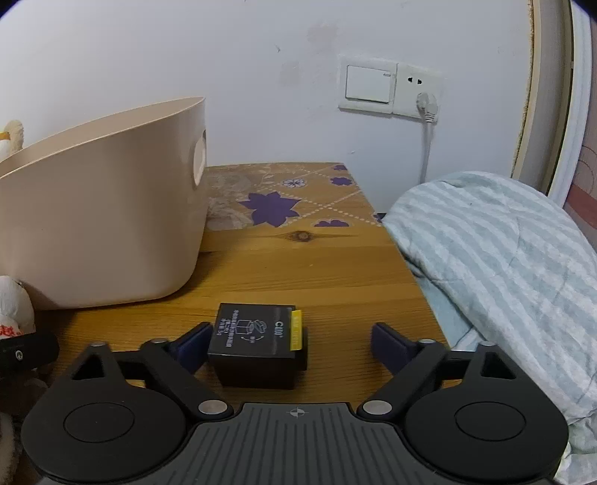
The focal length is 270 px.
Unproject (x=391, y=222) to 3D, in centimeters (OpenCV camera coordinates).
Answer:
(10.7, -4.5, 29.9)

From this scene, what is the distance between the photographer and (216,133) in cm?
38.2

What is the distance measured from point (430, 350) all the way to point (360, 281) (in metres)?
0.122

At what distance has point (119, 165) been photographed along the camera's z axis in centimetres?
10.9

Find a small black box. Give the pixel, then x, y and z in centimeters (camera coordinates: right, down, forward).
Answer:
(258,343), at (-1.6, 3.4, 11.2)

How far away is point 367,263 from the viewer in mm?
222

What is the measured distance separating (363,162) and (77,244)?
41.4 centimetres

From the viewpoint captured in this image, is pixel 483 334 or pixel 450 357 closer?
pixel 450 357

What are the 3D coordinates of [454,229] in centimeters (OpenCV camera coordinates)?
(16.0, -3.3, 24.9)

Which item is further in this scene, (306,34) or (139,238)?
(306,34)

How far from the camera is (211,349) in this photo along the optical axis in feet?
0.353

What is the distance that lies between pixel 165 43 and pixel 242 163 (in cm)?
23.8

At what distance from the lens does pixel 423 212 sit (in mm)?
298

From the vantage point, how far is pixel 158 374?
0.068m

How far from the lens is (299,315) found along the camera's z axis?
0.123m

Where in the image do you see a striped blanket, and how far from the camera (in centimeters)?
[504, 269], 20.4 centimeters

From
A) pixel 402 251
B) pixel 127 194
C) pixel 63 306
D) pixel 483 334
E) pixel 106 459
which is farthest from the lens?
pixel 402 251

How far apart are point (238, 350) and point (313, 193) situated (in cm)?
24.8

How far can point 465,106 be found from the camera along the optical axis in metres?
0.363
